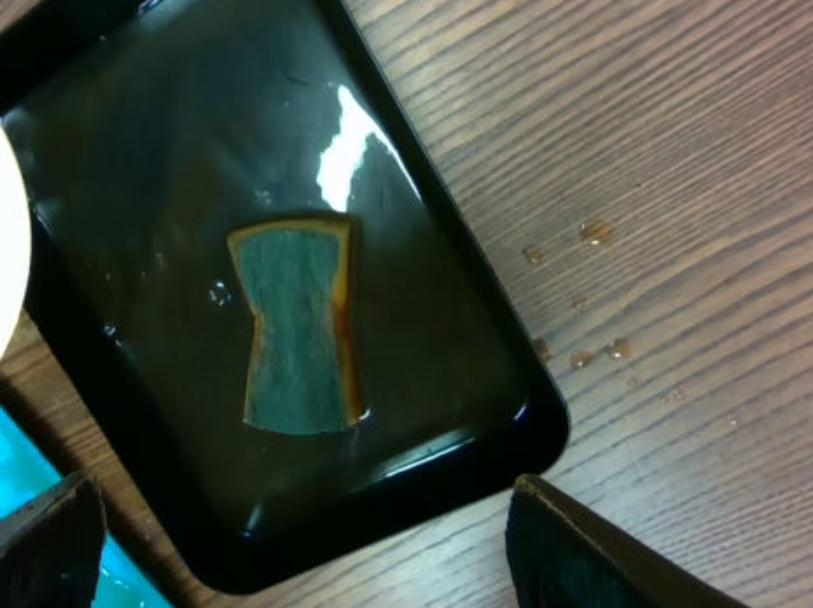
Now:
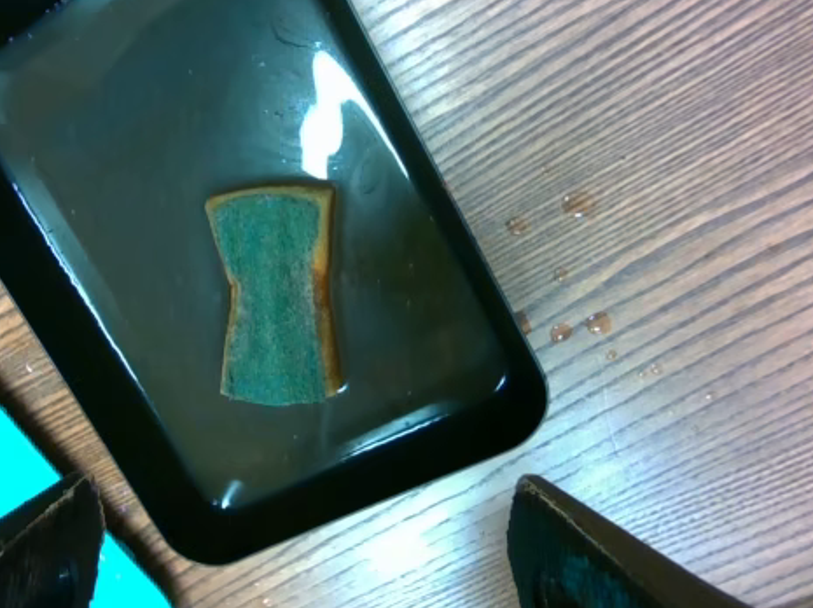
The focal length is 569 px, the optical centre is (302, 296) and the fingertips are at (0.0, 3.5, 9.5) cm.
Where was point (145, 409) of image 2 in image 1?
[169, 438]
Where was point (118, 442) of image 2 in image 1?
[140, 470]
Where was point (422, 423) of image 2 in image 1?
[444, 450]
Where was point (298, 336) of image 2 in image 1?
[320, 366]
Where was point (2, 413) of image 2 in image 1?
[29, 442]
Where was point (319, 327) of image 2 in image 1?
[339, 357]
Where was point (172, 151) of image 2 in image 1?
[195, 188]
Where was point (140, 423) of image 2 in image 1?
[164, 452]
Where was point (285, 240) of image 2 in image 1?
[306, 273]
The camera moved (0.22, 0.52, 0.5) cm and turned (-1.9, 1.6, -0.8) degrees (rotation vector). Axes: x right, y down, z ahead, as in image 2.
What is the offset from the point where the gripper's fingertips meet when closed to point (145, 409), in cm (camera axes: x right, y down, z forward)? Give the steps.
In image 1: (169, 438)
Lens distortion: small
With the camera's turn undone = (169, 438) rotated by (1.9, -1.6, 0.8) degrees = (151, 417)
Disparity in y = 417 − 409 = 8 px, too small to triangulate
Estimated depth ≈ 29.0 cm
Right of the camera = (x − centre x) × depth ÷ focal length = (145 − 302) × 29.0 ÷ 569 = -8.0 cm
Down from the camera = (y − centre y) × depth ÷ focal length = (409 − 296) × 29.0 ÷ 569 = 5.8 cm
From the fingertips = (right, down, depth) − fingertips = (-8.0, 5.8, 29.0) − (0.0, 3.5, 9.5) = (-8.0, 2.3, 19.5) cm
If I closed now, would that point be between the fingertips? no
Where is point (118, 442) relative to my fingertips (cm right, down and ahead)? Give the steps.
In image 1: (140, 470)
Lens distortion: small
With the camera's turn undone = (140, 470) rotated by (1.9, -1.6, 0.8) degrees = (122, 449)
Disparity in y = 449 − 442 = 7 px, too small to triangulate
Estimated depth ≈ 26.8 cm
Right of the camera = (x − centre x) × depth ÷ focal length = (118 − 302) × 26.8 ÷ 569 = -8.7 cm
Down from the camera = (y − centre y) × depth ÷ focal length = (442 − 296) × 26.8 ÷ 569 = 6.9 cm
From the fingertips = (right, down, depth) − fingertips = (-8.7, 6.9, 26.8) − (0.0, 3.5, 9.5) = (-8.7, 3.4, 17.3) cm
If I closed now, would that point be between the fingertips? no
